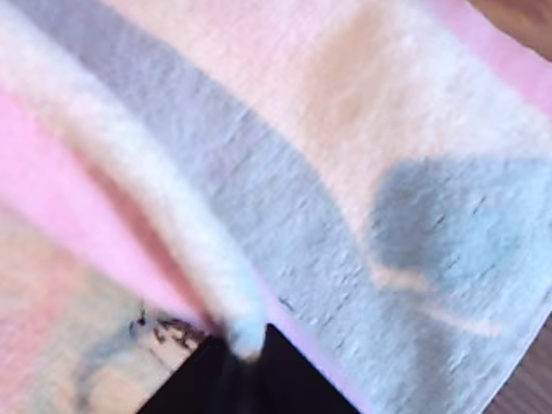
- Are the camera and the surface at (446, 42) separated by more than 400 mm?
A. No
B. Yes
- A
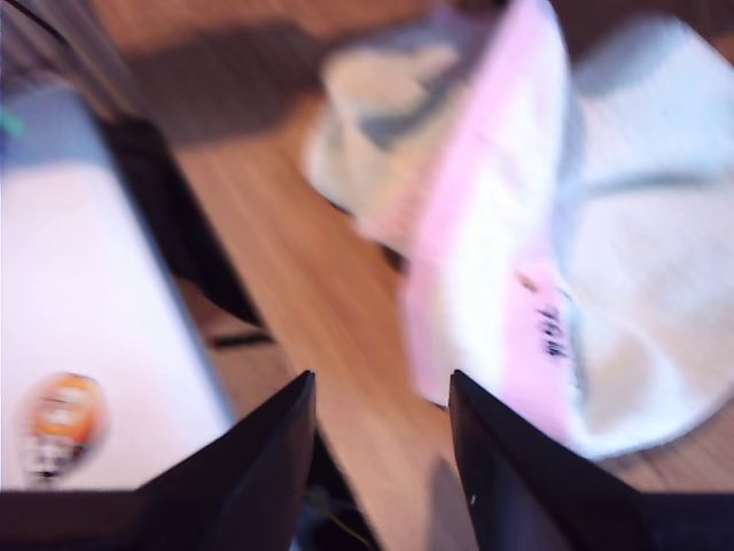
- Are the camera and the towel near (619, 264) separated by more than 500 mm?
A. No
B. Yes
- A
